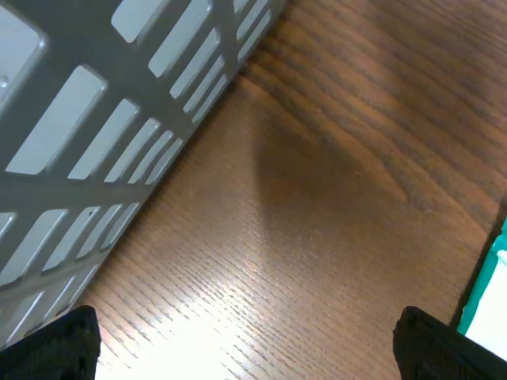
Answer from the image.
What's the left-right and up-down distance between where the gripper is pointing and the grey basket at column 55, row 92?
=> 3.7 cm left, then 6.0 cm up
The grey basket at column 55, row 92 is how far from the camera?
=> 7.0 cm
